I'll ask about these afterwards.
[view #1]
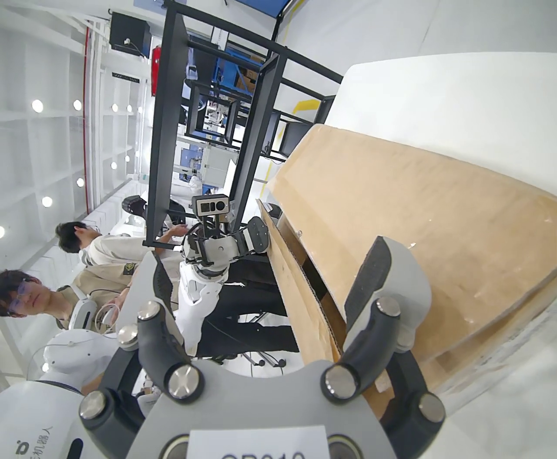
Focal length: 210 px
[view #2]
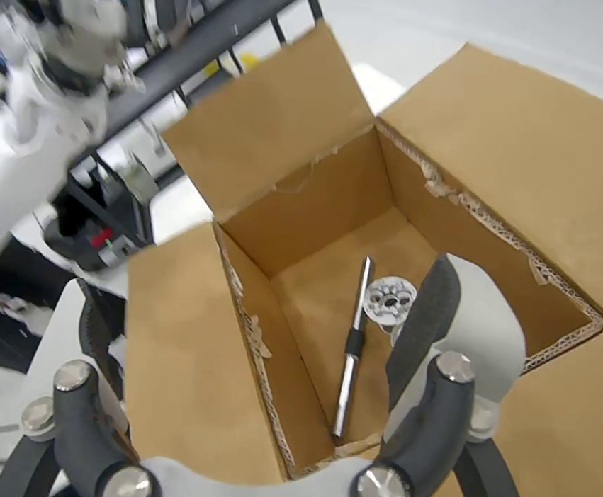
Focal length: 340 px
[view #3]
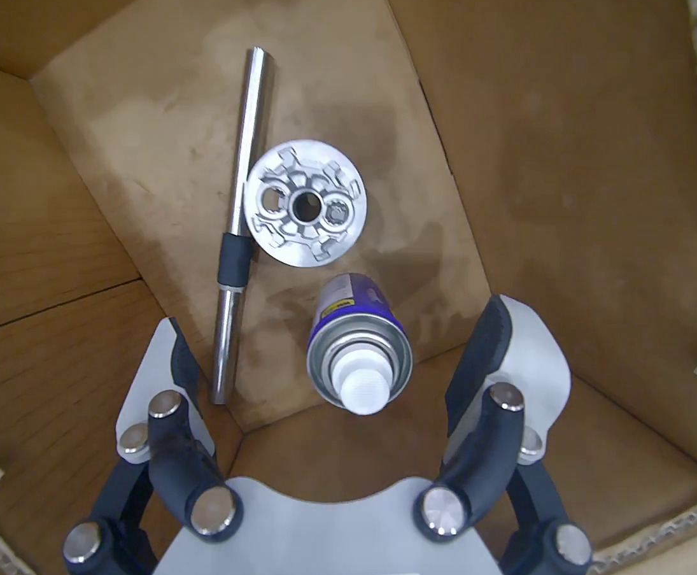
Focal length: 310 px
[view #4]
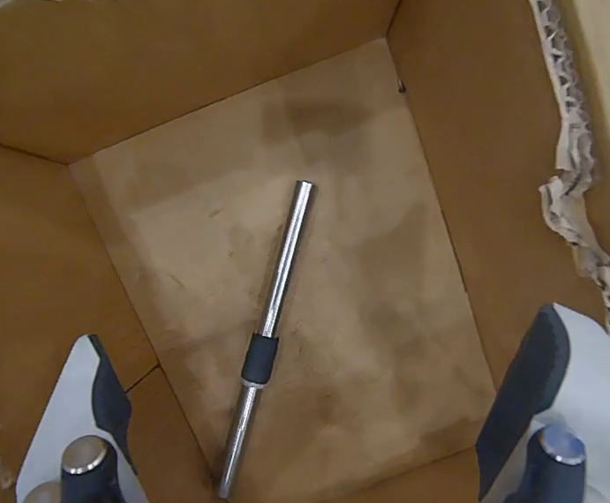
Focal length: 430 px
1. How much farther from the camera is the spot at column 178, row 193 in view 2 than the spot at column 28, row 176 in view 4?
0.514 meters
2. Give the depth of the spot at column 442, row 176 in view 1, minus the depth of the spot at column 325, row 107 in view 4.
-0.154 meters
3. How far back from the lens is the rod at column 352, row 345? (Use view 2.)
~0.417 meters
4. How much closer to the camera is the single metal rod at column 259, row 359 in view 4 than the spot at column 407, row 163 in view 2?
0.102 meters
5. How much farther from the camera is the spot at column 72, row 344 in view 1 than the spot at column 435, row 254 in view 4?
0.181 meters
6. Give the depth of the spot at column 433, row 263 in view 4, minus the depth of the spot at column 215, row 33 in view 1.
-2.509 meters
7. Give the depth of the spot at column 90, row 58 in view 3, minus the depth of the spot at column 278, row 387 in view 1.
0.113 meters
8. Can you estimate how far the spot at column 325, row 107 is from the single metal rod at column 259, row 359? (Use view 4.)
~0.170 meters
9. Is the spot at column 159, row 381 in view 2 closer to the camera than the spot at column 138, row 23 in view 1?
yep
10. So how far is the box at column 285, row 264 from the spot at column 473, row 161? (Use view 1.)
~0.276 meters
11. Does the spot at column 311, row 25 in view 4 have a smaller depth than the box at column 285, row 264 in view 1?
yep
